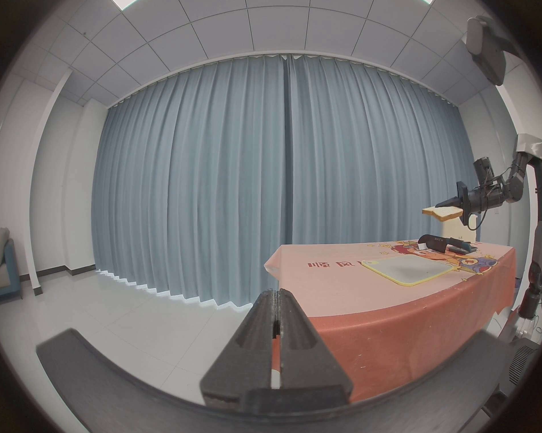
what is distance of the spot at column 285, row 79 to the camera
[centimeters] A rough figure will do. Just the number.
124

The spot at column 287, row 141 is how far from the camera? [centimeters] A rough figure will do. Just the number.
123

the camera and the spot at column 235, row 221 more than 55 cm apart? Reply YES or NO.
YES

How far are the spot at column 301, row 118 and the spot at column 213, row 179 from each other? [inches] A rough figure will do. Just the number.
39

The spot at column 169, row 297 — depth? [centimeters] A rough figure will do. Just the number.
132

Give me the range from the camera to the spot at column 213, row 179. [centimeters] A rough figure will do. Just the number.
128

